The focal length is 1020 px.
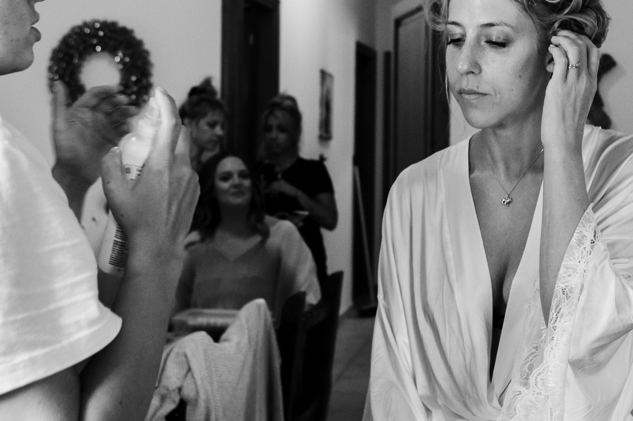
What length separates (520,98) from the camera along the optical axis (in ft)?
5.69

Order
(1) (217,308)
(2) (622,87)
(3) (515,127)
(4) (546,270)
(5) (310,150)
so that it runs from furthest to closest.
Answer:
(5) (310,150), (2) (622,87), (1) (217,308), (3) (515,127), (4) (546,270)

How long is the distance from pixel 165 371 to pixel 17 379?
150 centimetres

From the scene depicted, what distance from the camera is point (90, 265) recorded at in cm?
91

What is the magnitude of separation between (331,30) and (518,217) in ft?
23.2

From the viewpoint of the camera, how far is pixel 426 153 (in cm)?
573

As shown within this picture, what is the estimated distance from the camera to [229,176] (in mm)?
3893

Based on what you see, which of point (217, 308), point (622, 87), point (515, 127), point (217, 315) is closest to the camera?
point (515, 127)

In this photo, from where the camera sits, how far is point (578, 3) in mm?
1710

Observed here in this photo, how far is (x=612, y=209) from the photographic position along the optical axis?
1.66 m

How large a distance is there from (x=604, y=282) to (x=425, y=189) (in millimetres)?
446

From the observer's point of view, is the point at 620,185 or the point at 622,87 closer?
the point at 620,185

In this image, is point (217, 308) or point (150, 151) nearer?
point (150, 151)

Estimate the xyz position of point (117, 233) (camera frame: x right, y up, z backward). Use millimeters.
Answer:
(-217, -25, -1130)

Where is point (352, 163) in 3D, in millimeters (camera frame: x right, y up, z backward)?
(333, 428, -9382)

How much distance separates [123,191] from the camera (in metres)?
1.03

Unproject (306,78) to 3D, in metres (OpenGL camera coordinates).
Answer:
(-0.07, 1.04, -8.04)

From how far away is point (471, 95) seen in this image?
172cm

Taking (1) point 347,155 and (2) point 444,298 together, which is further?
(1) point 347,155

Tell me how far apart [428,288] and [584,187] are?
368 mm

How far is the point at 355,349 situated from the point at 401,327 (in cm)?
587

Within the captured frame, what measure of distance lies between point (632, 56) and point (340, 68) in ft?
14.9

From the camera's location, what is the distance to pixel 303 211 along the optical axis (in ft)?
16.0
